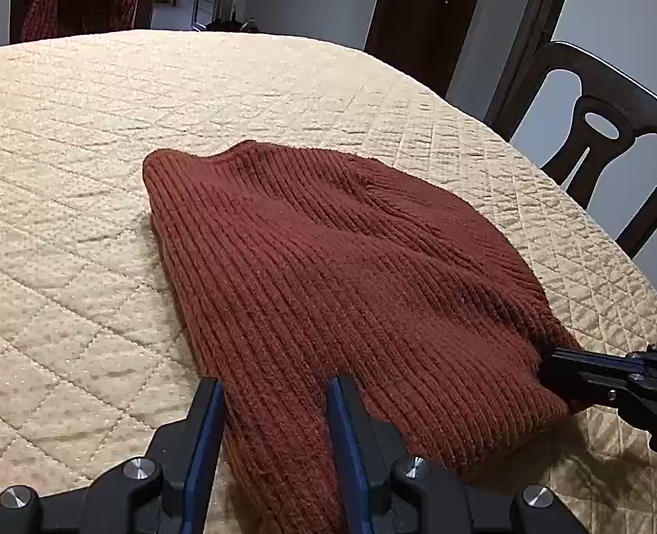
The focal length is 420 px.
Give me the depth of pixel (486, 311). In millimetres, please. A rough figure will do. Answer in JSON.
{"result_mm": 174}

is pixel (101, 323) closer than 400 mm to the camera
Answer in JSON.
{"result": true}

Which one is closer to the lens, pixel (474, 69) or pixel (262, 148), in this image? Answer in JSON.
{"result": "pixel (262, 148)"}

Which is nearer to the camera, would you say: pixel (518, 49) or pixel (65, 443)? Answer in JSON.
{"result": "pixel (65, 443)"}

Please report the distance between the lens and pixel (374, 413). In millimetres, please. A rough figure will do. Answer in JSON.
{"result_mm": 124}

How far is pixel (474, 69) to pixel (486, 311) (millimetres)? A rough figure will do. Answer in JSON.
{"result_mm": 3072}

